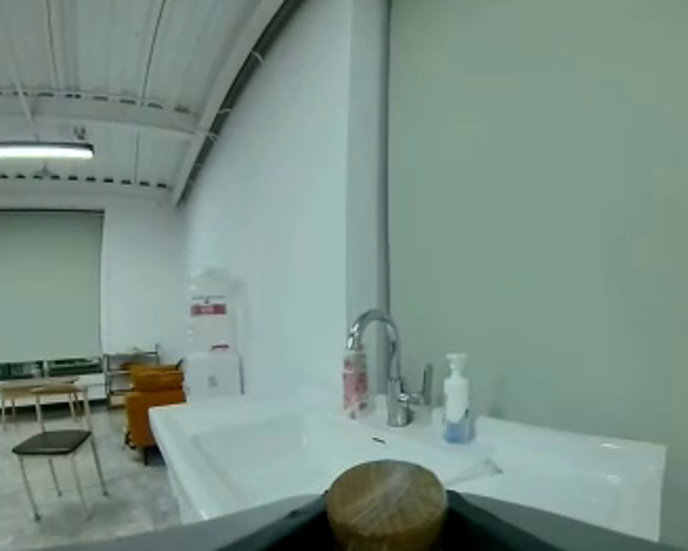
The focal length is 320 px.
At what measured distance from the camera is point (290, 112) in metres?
1.456

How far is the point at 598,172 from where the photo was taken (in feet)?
1.782

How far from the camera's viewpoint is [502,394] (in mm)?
649

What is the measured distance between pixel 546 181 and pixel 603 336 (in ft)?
1.208

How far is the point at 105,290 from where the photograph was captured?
4.043 m

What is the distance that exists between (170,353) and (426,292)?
4430 mm

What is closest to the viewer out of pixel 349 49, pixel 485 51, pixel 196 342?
pixel 485 51

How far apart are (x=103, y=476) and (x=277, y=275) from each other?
2033 mm

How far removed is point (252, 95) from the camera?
2103 mm

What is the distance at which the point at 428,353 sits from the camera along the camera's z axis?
84.5cm

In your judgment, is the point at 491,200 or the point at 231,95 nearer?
the point at 491,200

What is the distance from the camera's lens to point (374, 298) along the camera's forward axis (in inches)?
38.76

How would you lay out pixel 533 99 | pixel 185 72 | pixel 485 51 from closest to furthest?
pixel 533 99, pixel 485 51, pixel 185 72

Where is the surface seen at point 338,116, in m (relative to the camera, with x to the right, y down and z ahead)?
(-0.027, -0.556, 1.084)

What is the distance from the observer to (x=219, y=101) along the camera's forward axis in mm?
2455

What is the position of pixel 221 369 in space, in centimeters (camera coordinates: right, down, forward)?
(-70.1, 51.1, 169.9)

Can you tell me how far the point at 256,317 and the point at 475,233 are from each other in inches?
45.15

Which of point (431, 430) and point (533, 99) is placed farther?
point (533, 99)

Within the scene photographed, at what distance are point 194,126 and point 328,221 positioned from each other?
267.1 cm

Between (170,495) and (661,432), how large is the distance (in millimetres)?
2308

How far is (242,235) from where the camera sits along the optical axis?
1871 millimetres

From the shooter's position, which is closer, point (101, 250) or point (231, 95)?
point (231, 95)

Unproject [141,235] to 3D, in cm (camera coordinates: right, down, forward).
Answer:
(-294.0, -65.2, 437.6)
